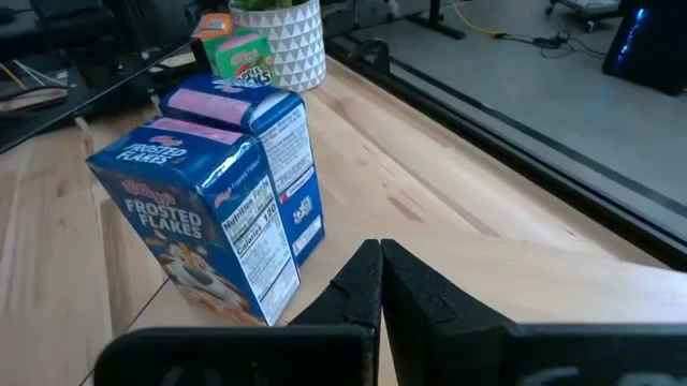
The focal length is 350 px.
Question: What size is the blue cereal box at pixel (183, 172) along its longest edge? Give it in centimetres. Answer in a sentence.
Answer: Physically, the blue cereal box at pixel (183, 172) is about 13.6 centimetres in length.

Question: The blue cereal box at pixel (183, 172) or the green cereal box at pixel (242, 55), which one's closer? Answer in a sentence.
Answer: Between the green cereal box at pixel (242, 55) and the blue cereal box at pixel (183, 172), the one more in the foreground is the blue cereal box.

